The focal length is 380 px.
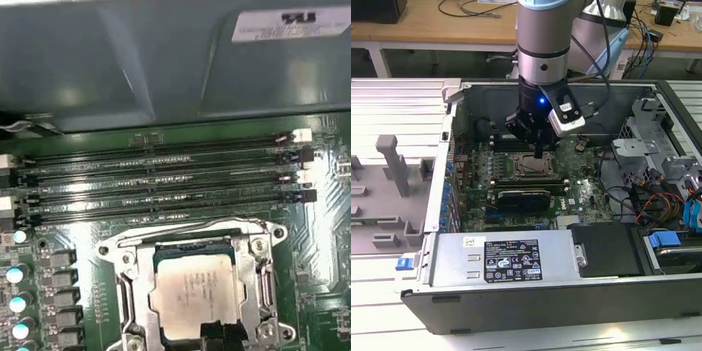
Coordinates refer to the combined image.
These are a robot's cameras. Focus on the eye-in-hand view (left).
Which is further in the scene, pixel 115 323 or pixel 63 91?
pixel 115 323

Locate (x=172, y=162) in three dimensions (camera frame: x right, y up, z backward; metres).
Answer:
(-0.001, 0.007, -0.202)

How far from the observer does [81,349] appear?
0.650ft

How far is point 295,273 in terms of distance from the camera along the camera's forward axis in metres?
0.20

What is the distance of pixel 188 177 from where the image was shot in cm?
20.1

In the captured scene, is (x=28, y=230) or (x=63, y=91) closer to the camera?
(x=63, y=91)

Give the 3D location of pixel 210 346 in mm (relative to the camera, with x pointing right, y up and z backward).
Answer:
(13, -64, -135)

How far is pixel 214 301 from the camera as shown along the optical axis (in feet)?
0.63

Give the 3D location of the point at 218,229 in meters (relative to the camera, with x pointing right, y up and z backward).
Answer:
(0.024, -0.029, -0.199)

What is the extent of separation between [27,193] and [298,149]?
0.462 ft

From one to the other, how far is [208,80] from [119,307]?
0.420ft

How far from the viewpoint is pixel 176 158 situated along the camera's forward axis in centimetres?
20.2

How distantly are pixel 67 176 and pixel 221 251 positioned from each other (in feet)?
0.30

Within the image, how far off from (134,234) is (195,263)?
0.04m

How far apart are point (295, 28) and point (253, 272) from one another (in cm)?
13.3

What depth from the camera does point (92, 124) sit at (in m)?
0.20

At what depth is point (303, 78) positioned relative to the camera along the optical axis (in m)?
0.14

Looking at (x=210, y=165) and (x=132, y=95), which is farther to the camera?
(x=210, y=165)

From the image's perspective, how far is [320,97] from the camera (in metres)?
0.17

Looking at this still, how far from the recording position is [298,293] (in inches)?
7.85

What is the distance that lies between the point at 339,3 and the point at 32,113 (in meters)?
0.14
